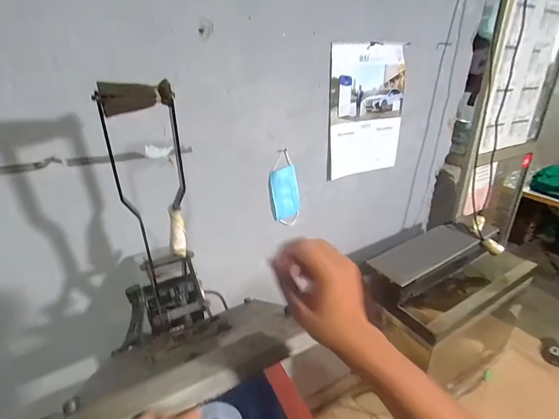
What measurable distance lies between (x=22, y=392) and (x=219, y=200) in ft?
2.425

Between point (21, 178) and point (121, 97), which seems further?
point (21, 178)

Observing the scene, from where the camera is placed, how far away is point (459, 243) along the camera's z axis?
1.194 m

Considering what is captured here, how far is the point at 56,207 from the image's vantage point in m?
0.696

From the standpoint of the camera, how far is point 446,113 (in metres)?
1.238

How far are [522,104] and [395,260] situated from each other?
0.919 metres

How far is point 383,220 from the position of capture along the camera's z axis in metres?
1.390

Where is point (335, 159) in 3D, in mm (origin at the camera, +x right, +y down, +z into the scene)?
(192, -171, 1034)

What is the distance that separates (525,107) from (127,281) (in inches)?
70.17

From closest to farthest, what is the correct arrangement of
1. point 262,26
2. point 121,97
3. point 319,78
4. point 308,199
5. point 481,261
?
point 121,97, point 262,26, point 319,78, point 308,199, point 481,261

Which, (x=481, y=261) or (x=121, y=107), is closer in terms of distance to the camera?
(x=121, y=107)

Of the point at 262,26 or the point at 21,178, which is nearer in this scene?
the point at 21,178

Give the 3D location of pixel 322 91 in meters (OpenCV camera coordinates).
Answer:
(0.133, -0.365, 0.931)

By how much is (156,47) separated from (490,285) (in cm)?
148.4

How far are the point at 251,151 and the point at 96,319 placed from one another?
25.32 inches

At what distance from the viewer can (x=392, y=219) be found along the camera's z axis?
138.5 centimetres

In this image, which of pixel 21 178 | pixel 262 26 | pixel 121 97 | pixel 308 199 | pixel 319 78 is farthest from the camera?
pixel 308 199

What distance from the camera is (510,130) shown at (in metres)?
1.434

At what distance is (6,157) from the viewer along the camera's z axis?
0.622 metres

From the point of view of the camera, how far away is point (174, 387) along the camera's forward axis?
37.0 cm

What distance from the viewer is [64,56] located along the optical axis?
67.1 cm

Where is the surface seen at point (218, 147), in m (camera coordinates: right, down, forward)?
(-0.179, -0.181, 0.887)

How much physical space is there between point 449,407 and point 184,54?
839 mm
